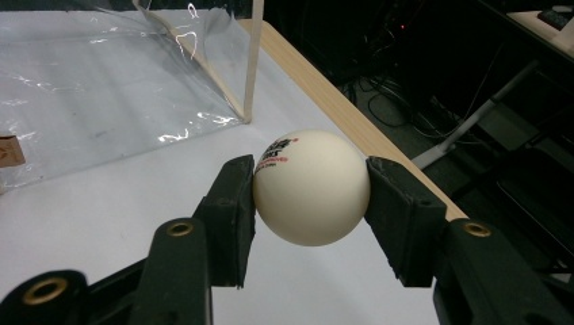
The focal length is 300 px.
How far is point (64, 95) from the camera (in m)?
0.312
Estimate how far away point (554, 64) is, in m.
0.764
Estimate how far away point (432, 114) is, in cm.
175.6
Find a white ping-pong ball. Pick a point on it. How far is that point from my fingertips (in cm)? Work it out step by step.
Where the fingertips would meet: at (309, 179), depth ≈ 11.2 cm
White ping-pong ball: at (312, 184), depth ≈ 8.5 cm
Ahead = object depth - fingertip depth = 8.5 - 11.2 = -2.7 cm
Right of the fingertips ≈ -0.1 cm
Down from the fingertips ≈ 0.0 cm
Straight-line distance = √(ahead² + right² + down²) = √((-2.7)² + (-0.1)² + 0.0²) = 2.7 cm
